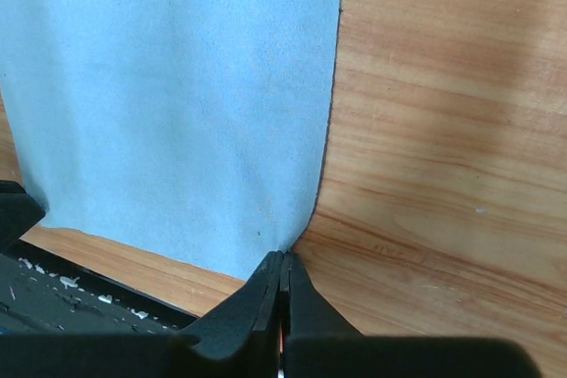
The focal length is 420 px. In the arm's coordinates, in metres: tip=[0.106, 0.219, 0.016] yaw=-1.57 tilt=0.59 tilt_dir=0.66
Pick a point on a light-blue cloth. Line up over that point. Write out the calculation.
Light-blue cloth: pixel (164, 71)
Spot straight below the gripper: (288, 259)
Gap right in the image ≈ -0.042 m
Gap up in the image ≈ 0.063 m
Image right, in the arm's axes = (cos(yaw), sin(yaw)) = (cos(-1.57), sin(-1.57)) = (0.001, -1.000)
Image up, in the arm's axes = (-sin(yaw), cos(yaw)) = (1.000, 0.001)
Move = gap right * image right + gap up * image up = -0.042 * (0.001, -1.000) + 0.063 * (1.000, 0.001) = (0.063, 0.042) m
New position = tip + move = (0.106, 0.219) + (0.063, 0.042) = (0.169, 0.261) m
Length of the move = sqrt(0.063^2 + 0.042^2) = 0.076 m
Lined up before moving (within 0.02 m)? 0.076 >= 0.02, so no
